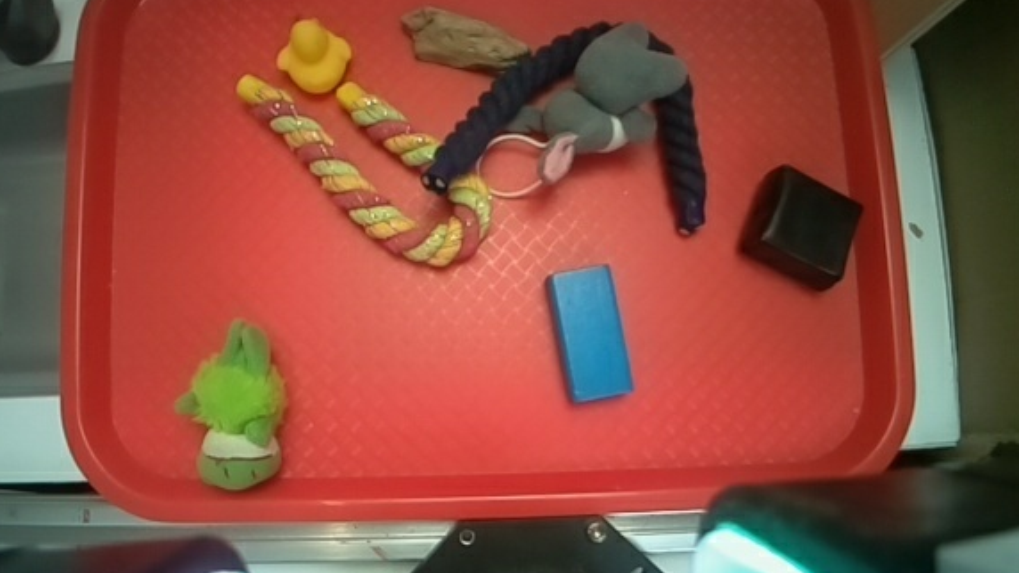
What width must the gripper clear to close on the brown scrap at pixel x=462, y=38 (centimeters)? Close to 2.6 cm.
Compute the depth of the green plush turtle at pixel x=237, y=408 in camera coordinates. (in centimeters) About 26.5 cm.
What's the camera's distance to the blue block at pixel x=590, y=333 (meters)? Its depth is about 0.280 m.
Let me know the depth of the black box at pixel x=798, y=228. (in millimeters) Estimated at 278 mm.
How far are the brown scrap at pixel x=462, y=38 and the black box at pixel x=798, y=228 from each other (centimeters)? Looks like 18.9 cm.
